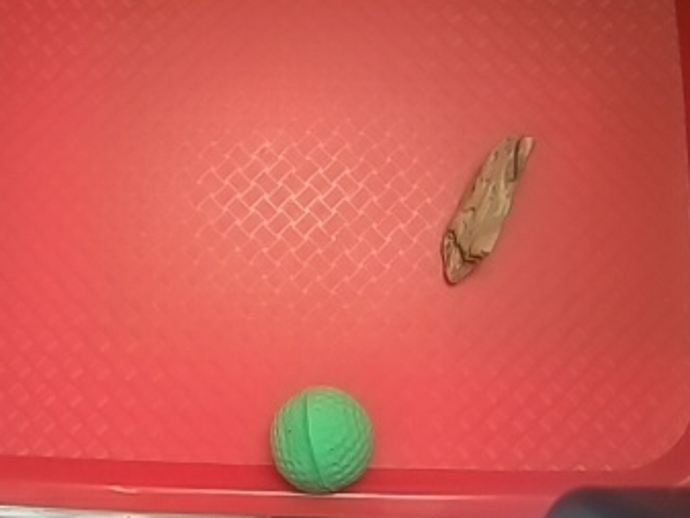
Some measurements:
Let me know the depth of the point at (238,516). In mm, please.
Roughly 262 millimetres.
In this picture, how far from the camera is the point at (283,369)? In mm, please.
Roughly 286 millimetres.
Based on this photo, what's the distance between the point at (132,41) and the point at (238,516)? In mm, please.
Roughly 214 millimetres.
Depth to the point at (328,224), please. In mm, please.
Roughly 299 millimetres.
